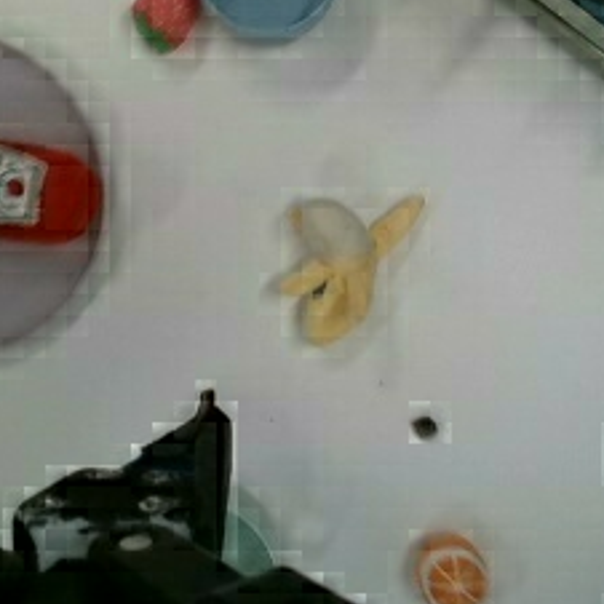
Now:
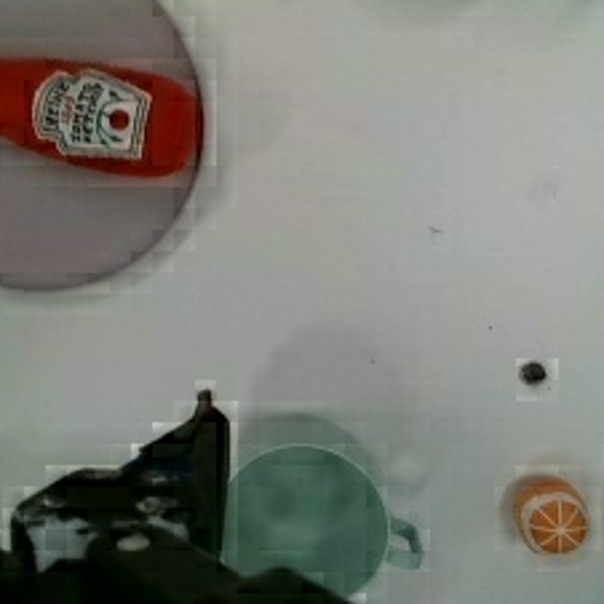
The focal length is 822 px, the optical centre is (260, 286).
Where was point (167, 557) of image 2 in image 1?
on the gripper
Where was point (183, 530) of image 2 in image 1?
on the gripper
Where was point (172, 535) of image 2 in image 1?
on the gripper
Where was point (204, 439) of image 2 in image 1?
on the gripper
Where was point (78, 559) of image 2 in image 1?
on the gripper
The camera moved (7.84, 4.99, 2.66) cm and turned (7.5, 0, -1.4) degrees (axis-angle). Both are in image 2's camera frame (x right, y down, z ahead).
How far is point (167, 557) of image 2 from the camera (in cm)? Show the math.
Same point in image 1: it moves with the camera, so can't triangulate
Depth by eye ≈ 9.8 cm
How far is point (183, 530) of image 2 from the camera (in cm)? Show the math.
Same point in image 1: it moves with the camera, so can't triangulate
Depth by eye ≈ 10.9 cm
